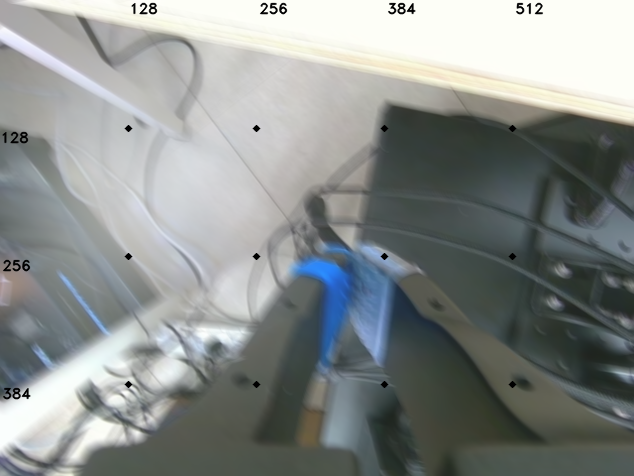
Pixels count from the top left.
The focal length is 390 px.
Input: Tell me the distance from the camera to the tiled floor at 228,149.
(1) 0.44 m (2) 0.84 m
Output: 2
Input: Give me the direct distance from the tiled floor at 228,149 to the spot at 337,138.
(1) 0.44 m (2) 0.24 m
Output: 2
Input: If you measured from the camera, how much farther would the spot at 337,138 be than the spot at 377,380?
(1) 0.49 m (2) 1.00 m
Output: 1
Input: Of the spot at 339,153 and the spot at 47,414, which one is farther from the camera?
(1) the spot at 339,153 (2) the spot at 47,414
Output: 1
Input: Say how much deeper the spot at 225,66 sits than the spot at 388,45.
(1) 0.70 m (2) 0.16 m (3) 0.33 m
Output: 1
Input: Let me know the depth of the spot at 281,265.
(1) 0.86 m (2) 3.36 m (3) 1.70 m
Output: 1
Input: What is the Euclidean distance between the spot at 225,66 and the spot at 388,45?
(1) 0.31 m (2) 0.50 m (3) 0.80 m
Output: 3
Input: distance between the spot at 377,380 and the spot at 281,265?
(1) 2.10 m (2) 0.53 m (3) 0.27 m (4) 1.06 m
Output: 2
